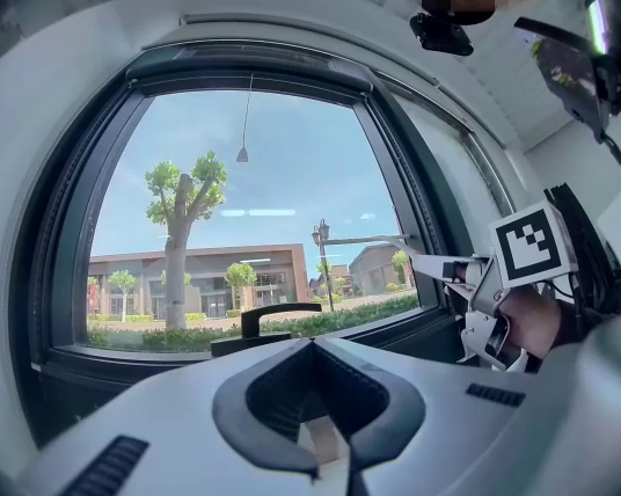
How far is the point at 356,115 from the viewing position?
56.2 centimetres

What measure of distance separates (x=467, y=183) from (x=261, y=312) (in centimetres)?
160.8

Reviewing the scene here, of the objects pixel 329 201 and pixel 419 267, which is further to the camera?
pixel 329 201

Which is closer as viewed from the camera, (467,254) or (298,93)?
(467,254)

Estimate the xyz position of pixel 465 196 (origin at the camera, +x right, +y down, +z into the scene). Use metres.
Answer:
(1.044, -0.361, 0.945)

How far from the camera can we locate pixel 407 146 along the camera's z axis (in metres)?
0.42

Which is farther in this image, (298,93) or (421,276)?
(298,93)

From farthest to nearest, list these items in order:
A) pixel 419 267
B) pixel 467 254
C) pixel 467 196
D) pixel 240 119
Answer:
pixel 467 196
pixel 240 119
pixel 467 254
pixel 419 267

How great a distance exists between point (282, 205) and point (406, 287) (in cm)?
35.1

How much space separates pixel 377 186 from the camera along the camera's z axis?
0.48 meters

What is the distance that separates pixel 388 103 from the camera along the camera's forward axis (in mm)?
463

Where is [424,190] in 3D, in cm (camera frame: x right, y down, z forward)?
(27.9, -14.3, 37.9)

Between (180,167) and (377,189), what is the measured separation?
510 mm

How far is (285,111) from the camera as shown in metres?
0.48

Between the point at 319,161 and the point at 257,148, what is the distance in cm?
16.4

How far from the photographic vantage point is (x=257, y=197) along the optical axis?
0.37 meters

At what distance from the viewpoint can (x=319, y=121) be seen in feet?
1.66

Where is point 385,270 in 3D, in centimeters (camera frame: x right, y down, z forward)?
(17.9, 5.3, 39.8)

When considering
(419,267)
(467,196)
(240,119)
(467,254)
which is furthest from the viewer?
(467,196)

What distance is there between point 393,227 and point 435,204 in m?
0.12

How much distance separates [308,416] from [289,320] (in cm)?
14.9

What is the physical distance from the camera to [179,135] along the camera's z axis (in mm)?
363

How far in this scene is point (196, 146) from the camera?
36.5cm
